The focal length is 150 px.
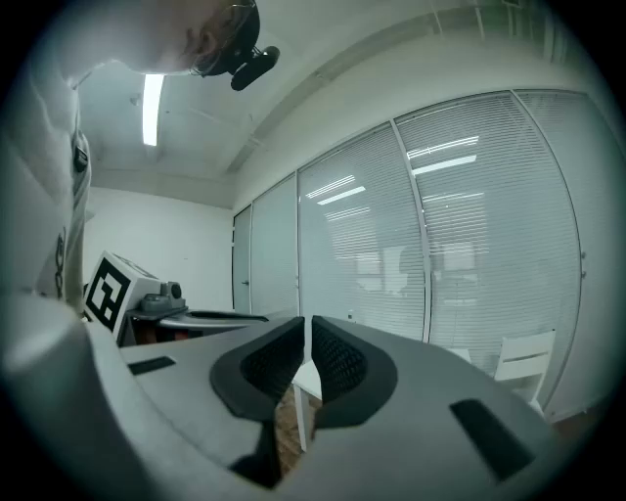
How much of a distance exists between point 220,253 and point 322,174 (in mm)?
2619

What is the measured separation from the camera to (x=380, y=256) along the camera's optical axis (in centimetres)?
94.7

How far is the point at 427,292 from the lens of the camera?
699 millimetres

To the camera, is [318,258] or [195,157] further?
[195,157]

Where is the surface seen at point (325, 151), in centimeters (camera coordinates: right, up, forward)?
(11.5, 95.1, 130.6)

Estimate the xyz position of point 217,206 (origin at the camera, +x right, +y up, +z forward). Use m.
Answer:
(-2.126, 0.900, 2.884)

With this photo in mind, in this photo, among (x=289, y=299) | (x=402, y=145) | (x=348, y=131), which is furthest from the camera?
(x=289, y=299)

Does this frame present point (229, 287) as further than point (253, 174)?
Yes

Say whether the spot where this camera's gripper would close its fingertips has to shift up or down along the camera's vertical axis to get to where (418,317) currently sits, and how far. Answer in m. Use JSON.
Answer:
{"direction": "down", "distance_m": 0.375}

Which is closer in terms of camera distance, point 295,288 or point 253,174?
point 295,288

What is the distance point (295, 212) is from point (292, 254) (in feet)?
1.467

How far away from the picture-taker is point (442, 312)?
64.5 centimetres

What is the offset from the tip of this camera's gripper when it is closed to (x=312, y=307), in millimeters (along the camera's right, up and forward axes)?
(-3, -502, 1195)

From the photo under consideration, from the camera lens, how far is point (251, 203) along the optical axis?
237.7 centimetres

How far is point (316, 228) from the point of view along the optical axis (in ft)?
4.425

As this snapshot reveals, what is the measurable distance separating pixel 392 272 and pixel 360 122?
1305 mm

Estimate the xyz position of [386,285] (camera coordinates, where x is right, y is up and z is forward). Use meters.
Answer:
(0.482, -0.248, 0.899)

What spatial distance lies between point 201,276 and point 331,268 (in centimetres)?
265.9

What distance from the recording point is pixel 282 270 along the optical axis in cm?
163.1

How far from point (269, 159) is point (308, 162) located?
3.443 feet

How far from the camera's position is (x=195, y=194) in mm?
2563

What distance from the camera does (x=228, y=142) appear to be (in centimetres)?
219.7

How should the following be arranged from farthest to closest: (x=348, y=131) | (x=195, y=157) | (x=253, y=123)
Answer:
1. (x=195, y=157)
2. (x=253, y=123)
3. (x=348, y=131)

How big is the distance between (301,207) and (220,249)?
228.0cm

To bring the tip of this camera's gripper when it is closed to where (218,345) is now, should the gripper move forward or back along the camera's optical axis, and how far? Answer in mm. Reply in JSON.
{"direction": "back", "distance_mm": 46}

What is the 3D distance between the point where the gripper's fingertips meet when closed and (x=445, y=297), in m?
0.956

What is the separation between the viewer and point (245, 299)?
231.4 cm
